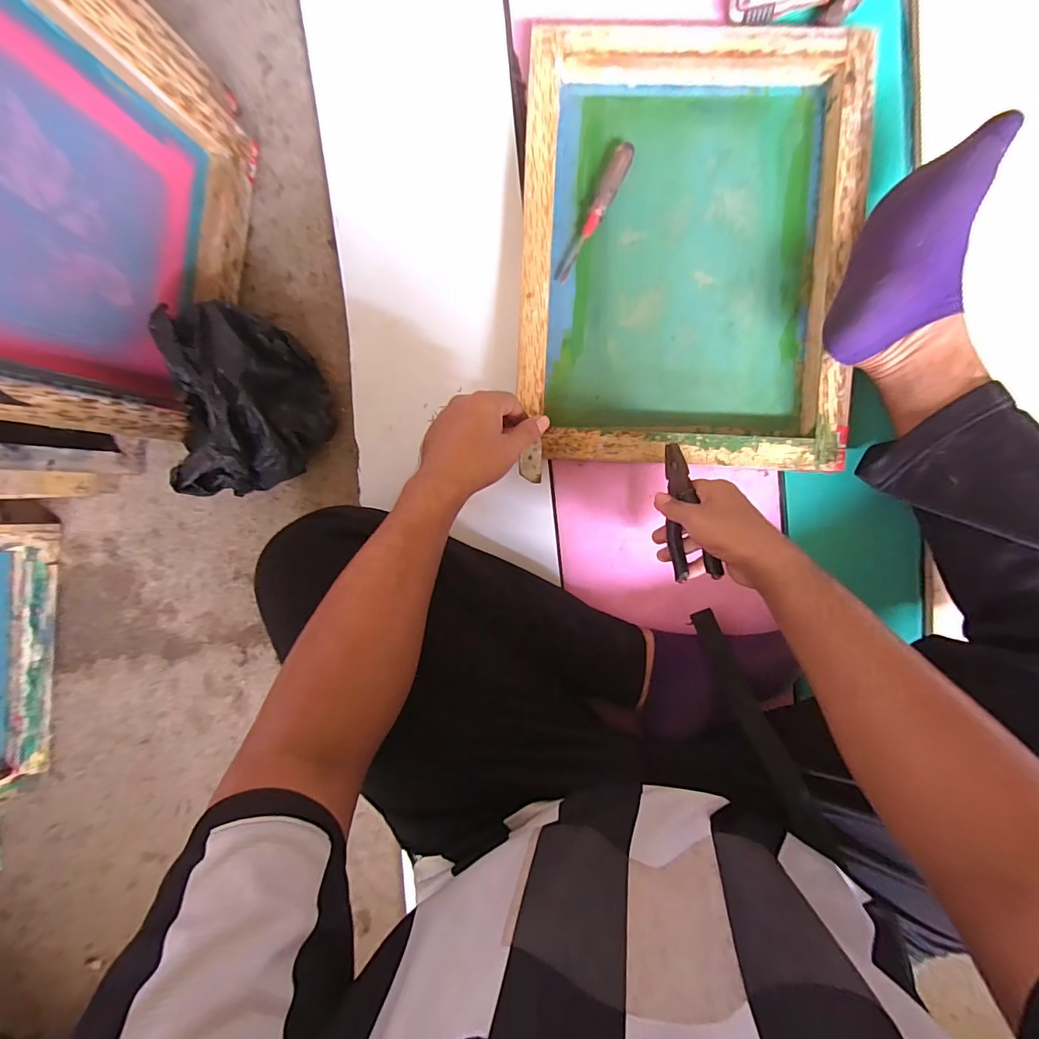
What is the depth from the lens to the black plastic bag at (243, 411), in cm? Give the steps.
Edge pixels: (239, 307), (239, 496)
True size across the line of sight ≈ 21.4 cm
Size in the image = 496 - 307 = 189 px
Focal length ≈ 460 px
Distance = focal length * true size / size in the image = 460 * 21.4 / 189 = 52.1 cm
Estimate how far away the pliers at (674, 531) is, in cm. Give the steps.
Edge pixels: (667, 444), (714, 579)
True size across the line of sight ≈ 15.2 cm
Size in the image = sqrt((714 - 667)^2 + (579 - 444)^2) = 143 px
Distance = focal length * true size / size in the image = 460 * 15.2 / 143 = 48.9 cm
